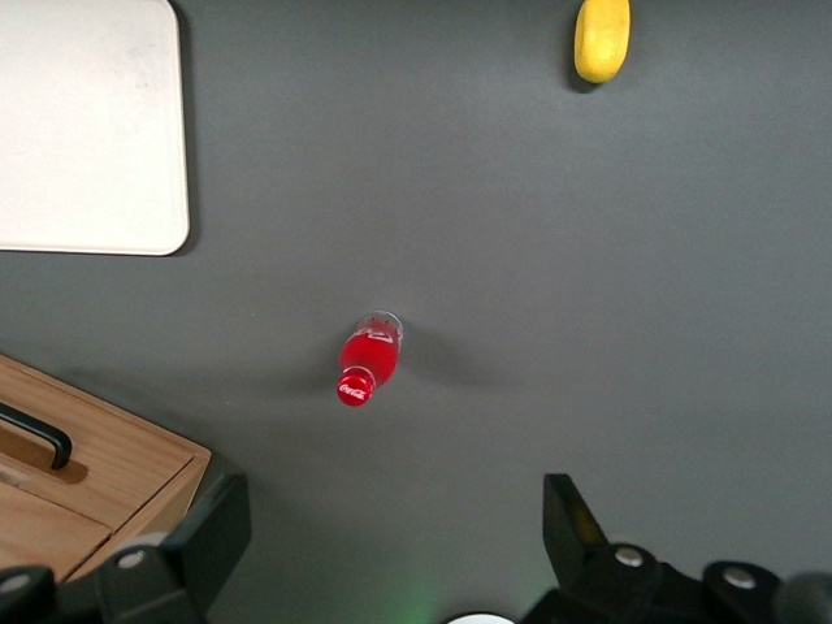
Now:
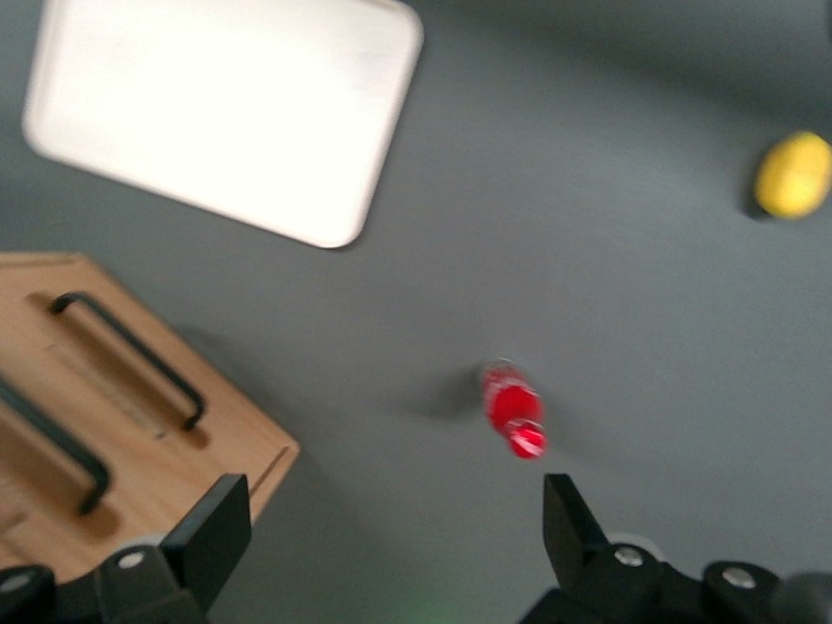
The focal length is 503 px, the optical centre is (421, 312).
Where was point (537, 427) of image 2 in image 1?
[367, 372]
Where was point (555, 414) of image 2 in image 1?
[446, 351]
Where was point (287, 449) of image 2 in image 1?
[193, 459]
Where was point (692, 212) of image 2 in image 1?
[515, 104]
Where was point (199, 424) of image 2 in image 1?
[73, 460]
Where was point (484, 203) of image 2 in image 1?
[302, 162]
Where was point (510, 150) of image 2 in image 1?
[308, 100]
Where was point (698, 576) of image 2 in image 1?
on the gripper
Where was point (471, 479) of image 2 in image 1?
[385, 438]
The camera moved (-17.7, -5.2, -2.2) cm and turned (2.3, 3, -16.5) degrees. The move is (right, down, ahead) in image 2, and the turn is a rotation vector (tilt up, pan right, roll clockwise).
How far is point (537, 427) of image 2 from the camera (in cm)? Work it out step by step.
Same point in image 1: (367, 372)
Lens distortion: small
Without the rotation = (367, 372) rotated by (-2.3, -3, 16.5) degrees = (322, 371)
Shift in x = 322 - 537 = -215 px
Pixels from centre = 322 - 421 = -99 px
Depth = (focal length × move right - pixels from centre × move ahead) / shift = (503 × (-17.7) - (-99) × (-2.2)) / (-215) = (-8903.1 - 217.8) / (-215) = -9120.9 / (-215) = 42.4 cm
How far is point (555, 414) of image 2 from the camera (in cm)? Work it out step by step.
Same point in image 1: (446, 351)
Lens distortion: small
Without the rotation = (446, 351) rotated by (-2.3, -3, 16.5) degrees = (405, 373)
Shift in x = 405 - 555 = -150 px
Pixels from centre = 405 - 421 = -16 px
Depth = (focal length × move right - pixels from centre × move ahead) / shift = (503 × (-17.7) - (-16) × (-2.2)) / (-150) = (-8903.1 - 35.2) / (-150) = -8938.3 / (-150) = 59.6 cm
